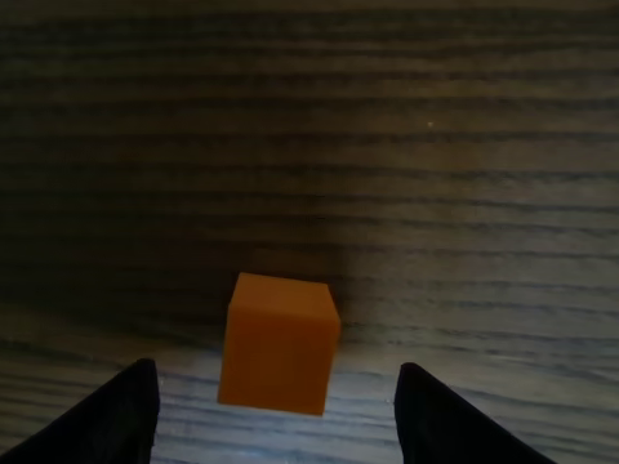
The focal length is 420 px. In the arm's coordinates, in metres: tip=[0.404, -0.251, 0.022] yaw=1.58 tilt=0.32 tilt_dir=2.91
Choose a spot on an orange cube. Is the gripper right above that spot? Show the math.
Orange cube: at (283, 320)
Spot straight below the gripper: (273, 385)
Error right in the image ≈ 0.002 m
Error up in the image ≈ 0.016 m
Image right, in the arm's axes = (cos(yaw), sin(yaw)) = (cos(1.58), sin(1.58)) = (-0.009, 1.000)
Image up, in the arm's axes = (-sin(yaw), cos(yaw)) = (-1.000, -0.009)
Move = error right · image right + error up · image up = 0.002 · (-0.009, 1.000) + 0.016 · (-1.000, -0.009) = (-0.016, 0.002) m
Target = tip + move = (0.404, -0.251) + (-0.016, 0.002) = (0.388, -0.249) m
Length of the move = √((-0.016)² + 0.002²) = 0.016 m
Lined up (within 0.02 m)? 0.016 < 0.02, so yes
